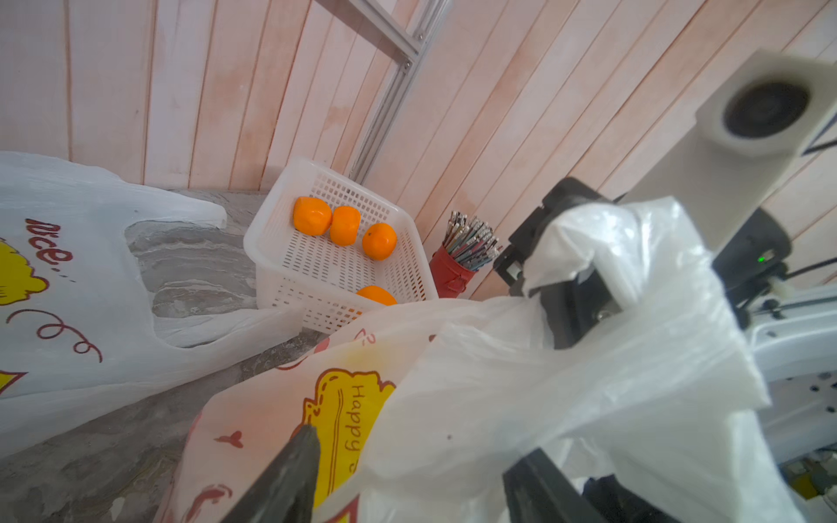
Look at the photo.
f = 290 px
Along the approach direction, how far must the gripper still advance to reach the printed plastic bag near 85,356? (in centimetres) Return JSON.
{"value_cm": 11.5}
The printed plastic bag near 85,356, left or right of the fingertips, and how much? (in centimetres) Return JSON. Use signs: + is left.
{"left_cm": 25.7}
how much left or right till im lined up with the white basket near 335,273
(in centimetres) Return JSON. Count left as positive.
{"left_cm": 13.0}
